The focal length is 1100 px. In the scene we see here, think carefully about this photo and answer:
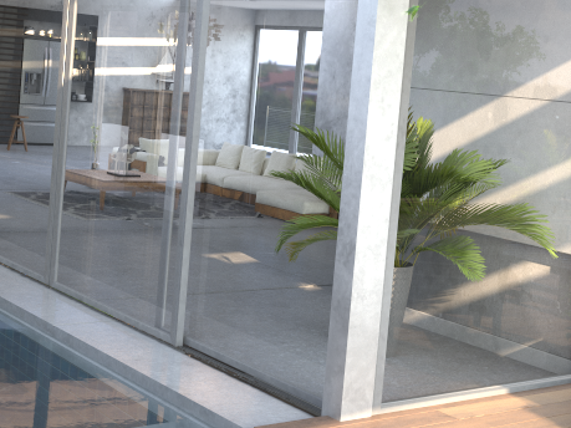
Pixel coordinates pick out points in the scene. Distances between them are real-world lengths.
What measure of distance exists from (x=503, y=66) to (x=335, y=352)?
71.7 inches

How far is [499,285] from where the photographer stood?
6258mm

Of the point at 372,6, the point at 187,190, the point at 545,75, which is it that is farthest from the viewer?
the point at 187,190

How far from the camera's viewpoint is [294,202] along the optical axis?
605 cm

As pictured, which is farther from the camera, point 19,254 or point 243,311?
point 19,254

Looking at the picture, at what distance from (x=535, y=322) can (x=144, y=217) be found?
8.35ft

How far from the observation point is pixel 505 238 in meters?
6.23

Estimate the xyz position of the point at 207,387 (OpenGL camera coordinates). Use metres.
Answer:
(-0.43, -0.94, -6.10)

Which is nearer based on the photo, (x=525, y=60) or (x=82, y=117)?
(x=525, y=60)

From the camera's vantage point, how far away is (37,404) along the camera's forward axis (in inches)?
227

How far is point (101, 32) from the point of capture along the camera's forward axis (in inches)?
301

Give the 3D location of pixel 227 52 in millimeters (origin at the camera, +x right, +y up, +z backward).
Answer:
(-350, 964, -6557)

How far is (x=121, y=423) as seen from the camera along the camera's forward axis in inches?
220

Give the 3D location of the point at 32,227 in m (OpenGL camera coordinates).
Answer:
(-1.95, -0.10, -8.55)

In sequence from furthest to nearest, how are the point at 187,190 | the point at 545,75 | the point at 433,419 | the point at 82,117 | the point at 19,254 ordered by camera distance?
the point at 19,254 > the point at 82,117 > the point at 187,190 > the point at 545,75 > the point at 433,419

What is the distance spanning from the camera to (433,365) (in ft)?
19.8

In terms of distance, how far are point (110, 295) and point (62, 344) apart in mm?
670

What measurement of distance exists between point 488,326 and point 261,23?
2.15 m

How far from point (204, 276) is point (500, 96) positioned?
2100mm

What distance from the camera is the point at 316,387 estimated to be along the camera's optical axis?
19.4 ft

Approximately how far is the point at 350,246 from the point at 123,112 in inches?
98.2

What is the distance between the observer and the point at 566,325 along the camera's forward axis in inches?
263
